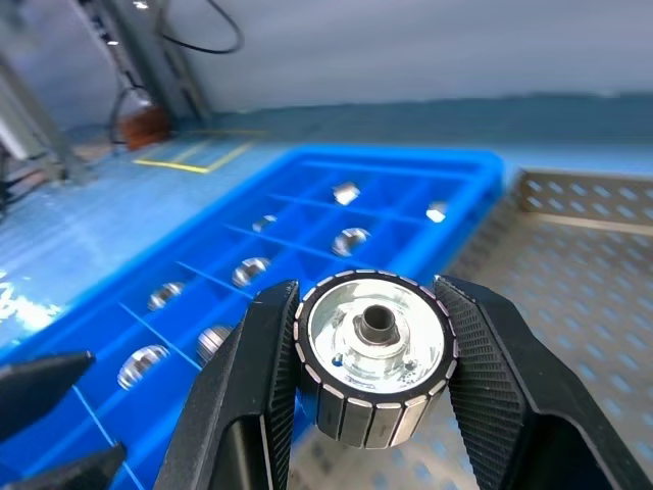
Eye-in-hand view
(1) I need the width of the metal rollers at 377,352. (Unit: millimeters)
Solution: approx. 31 mm
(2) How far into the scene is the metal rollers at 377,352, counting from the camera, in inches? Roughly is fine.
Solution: approx. 3 in
